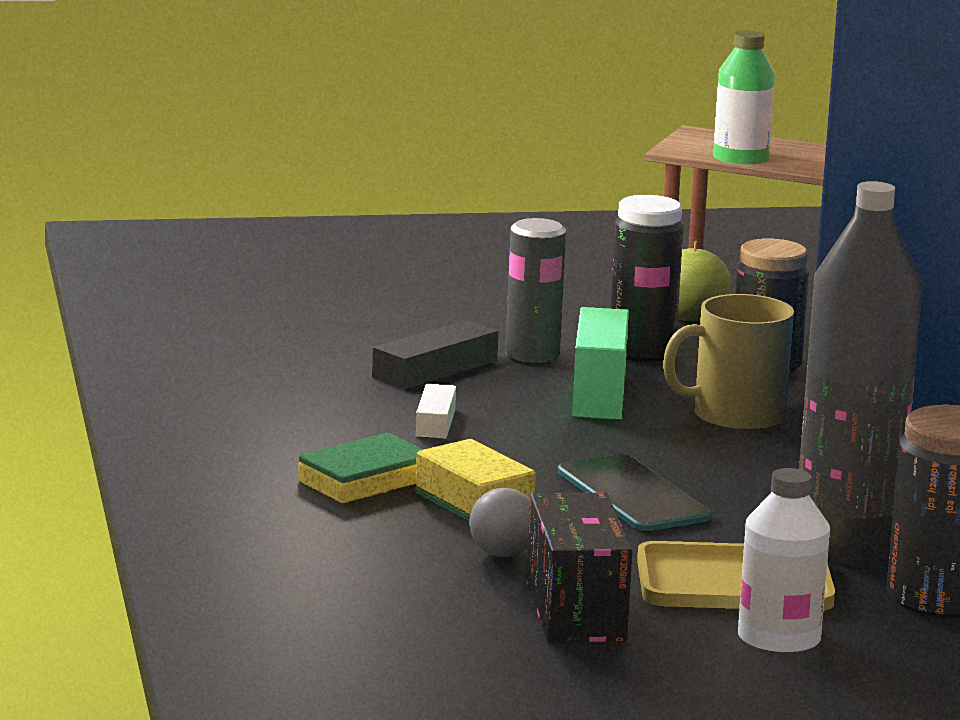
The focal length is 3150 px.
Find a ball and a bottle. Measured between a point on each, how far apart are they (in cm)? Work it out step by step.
Ball: at (501, 522), depth: about 254.9 cm
Bottle: at (860, 377), depth: about 254.4 cm
Offset in the image plane: about 31.3 cm
Depth offset = 254.9 - 254.4 = 0.5 cm
Total distance = sqrt(offset in the image plane^2 + depth offset^2) = sqrt(31.3^2 + 0.5^2) = 31.3 cm
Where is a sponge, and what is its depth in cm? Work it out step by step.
Position in the image: (360, 467)
Edge pixels: (303, 483), (416, 455)
Apparent span = sqrt((416 - 303)^2 + (483 - 455)^2) = 116 px
Real span: about 10.0 cm
Depth = focal length * real span / apparent span = 3150 * 10.0 / 116 = 271.6 cm
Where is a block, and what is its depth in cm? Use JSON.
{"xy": [434, 354], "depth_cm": 297.0}
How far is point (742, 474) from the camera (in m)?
2.78
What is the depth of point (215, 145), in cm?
600.8
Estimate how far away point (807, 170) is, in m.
3.17
